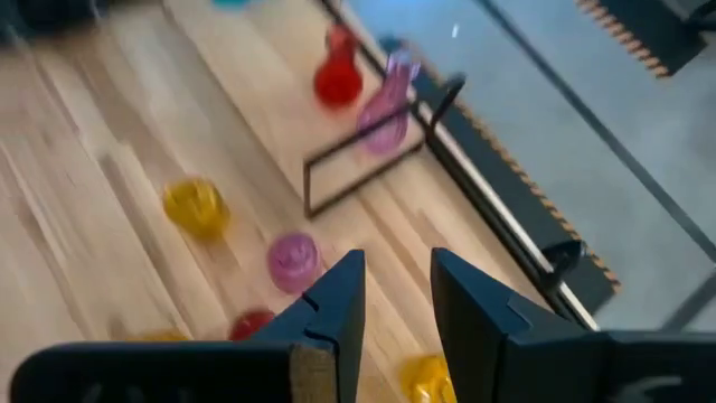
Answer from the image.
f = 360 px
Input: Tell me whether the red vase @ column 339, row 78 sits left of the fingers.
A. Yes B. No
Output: A
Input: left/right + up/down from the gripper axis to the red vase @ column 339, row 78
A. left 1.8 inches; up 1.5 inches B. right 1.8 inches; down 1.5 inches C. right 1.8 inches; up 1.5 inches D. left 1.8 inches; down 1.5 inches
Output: A
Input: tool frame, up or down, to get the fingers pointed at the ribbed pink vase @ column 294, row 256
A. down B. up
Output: A
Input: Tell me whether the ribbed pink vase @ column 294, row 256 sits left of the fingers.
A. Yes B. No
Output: A
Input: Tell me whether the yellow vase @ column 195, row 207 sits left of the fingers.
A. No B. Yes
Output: B
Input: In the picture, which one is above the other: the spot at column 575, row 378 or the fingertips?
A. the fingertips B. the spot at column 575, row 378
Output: A
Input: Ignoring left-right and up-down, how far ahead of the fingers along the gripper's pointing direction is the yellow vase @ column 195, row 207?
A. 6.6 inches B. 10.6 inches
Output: B
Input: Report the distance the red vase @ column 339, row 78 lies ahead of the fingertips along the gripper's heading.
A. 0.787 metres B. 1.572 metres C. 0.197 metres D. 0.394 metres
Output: D
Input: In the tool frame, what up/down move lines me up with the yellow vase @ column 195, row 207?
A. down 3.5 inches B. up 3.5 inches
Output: A
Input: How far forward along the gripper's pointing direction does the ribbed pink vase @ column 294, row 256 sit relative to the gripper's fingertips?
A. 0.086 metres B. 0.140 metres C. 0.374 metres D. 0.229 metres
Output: D
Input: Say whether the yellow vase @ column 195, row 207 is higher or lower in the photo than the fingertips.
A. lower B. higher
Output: B
